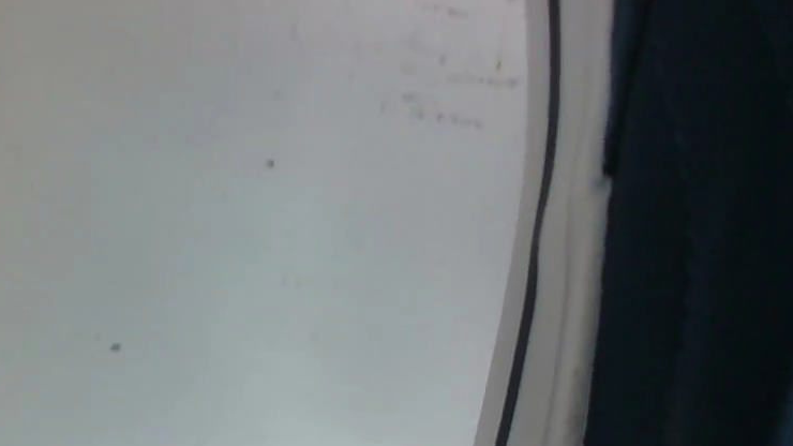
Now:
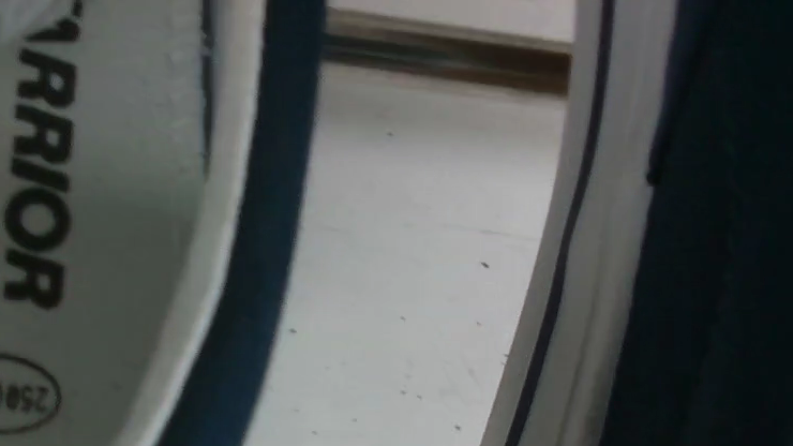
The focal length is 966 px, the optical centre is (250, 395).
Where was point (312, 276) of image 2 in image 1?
out of view
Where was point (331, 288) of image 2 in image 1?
out of view
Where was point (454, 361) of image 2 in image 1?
out of view
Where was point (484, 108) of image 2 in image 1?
out of view
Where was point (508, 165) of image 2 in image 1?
out of view
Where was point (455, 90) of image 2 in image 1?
out of view
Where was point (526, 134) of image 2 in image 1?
out of view
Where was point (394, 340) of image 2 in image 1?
out of view
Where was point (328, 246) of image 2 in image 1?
out of view
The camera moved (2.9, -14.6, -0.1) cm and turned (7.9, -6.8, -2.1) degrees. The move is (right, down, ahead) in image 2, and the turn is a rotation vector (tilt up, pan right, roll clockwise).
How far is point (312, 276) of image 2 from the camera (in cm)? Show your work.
In image 1: out of view, so can't triangulate
Depth by eye ≈ 23.8 cm
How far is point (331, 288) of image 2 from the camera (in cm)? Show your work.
In image 1: out of view, so can't triangulate
Depth by eye ≈ 23.8 cm
